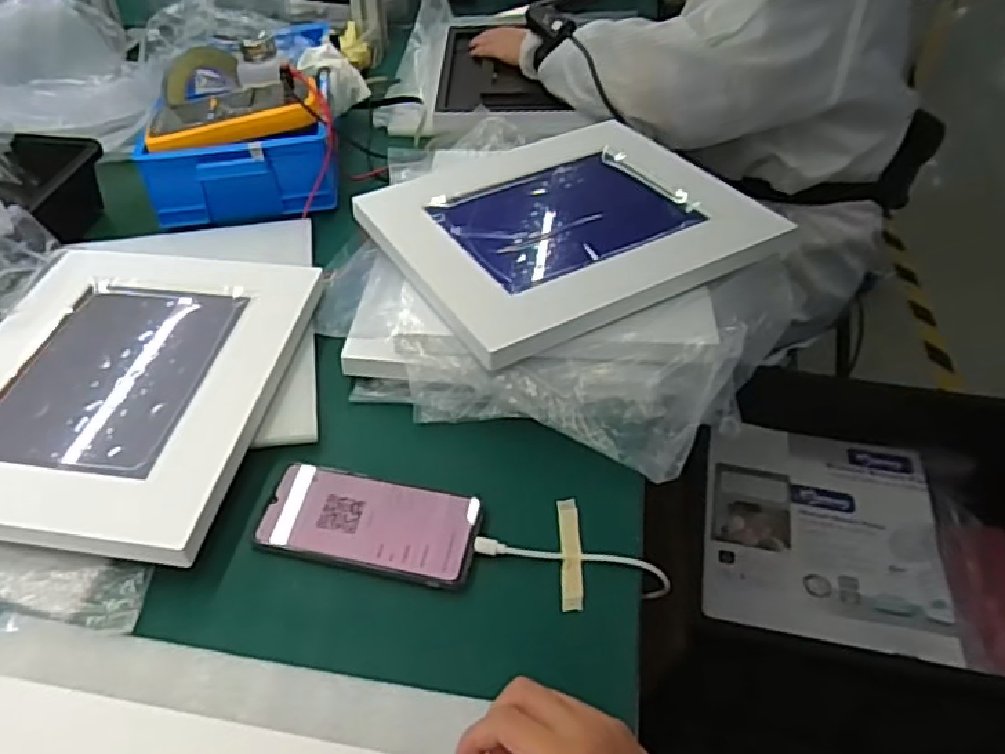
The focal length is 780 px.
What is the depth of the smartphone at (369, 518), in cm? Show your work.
Opposite edges: (267, 505), (474, 546)
Physical span across the view ≈ 14.5 cm
Span in the image = √((474 − 267)² + (546 − 505)²) = 211 px
Distance = focal length × physical span / span in the image = 780 × 14.5 / 211 = 53.6 cm
